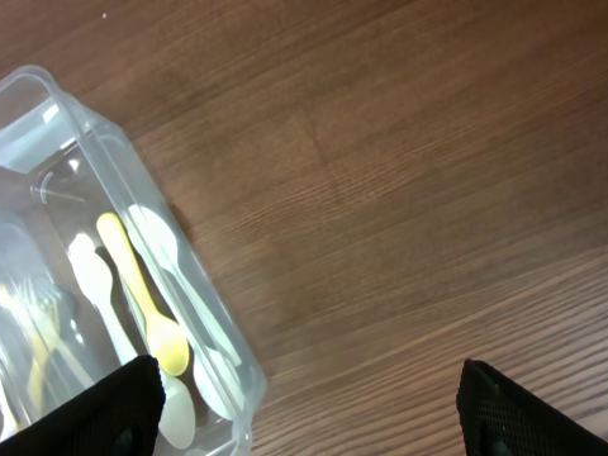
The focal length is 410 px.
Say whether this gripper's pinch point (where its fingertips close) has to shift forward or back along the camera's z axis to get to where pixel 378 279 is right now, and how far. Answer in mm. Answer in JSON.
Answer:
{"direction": "forward", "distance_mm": 250}

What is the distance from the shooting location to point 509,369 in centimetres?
32.5

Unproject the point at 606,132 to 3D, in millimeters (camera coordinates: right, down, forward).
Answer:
(242, -77, 323)

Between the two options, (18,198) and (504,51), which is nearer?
(504,51)

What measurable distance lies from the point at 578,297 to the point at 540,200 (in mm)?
81

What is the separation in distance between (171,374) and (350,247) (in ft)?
0.628

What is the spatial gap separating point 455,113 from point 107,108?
0.321m

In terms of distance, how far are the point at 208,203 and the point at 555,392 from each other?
327 millimetres

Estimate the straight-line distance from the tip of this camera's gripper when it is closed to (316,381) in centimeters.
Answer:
27.1

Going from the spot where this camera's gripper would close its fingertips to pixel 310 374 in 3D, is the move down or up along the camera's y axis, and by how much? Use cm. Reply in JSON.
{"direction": "down", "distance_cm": 9.0}

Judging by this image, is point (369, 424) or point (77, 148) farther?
point (77, 148)

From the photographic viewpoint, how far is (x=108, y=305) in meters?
0.379

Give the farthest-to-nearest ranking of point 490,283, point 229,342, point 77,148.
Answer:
point 77,148
point 229,342
point 490,283

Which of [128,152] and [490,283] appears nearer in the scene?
[490,283]

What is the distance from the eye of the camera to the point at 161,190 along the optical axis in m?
0.381

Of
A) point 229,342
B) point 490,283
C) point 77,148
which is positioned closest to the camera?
point 490,283

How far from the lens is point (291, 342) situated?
1.160 ft

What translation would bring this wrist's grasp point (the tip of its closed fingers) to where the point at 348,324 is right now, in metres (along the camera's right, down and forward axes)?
(0.037, 0.047, 0.252)

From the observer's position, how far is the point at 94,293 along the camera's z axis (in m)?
0.382

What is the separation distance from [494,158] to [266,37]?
0.745 feet

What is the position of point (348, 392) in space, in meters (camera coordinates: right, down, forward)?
(0.038, 0.138, 0.344)

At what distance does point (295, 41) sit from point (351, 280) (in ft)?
0.718

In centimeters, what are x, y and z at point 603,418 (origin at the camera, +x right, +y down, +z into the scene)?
(23.2, 14.8, 31.2)

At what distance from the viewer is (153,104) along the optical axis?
15.23 inches

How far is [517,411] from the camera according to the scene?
69 millimetres

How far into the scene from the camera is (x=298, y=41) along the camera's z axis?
368mm

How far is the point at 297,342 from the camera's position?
353 mm
